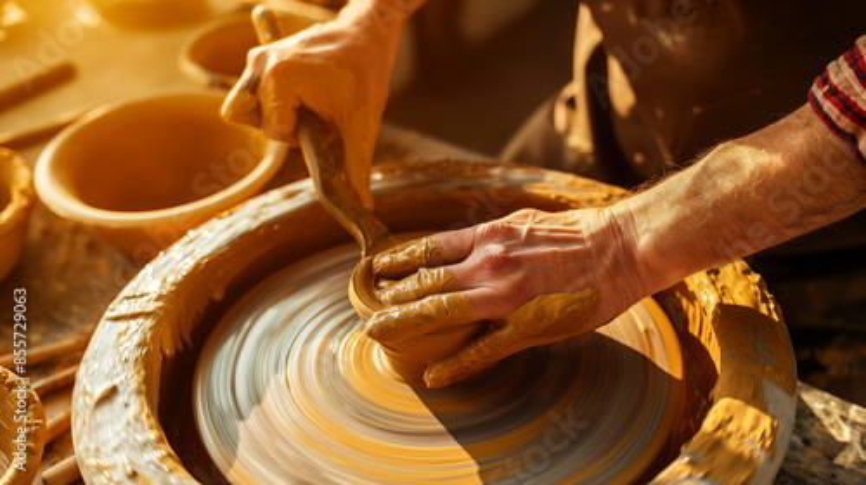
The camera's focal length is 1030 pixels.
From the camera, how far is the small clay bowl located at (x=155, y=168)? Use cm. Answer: 92.4 centimetres.
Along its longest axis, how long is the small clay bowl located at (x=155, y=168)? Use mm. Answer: 218 millimetres.
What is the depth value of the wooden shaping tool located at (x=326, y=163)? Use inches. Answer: 26.5 inches.
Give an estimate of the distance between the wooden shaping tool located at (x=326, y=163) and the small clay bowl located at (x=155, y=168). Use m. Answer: 0.309 metres.
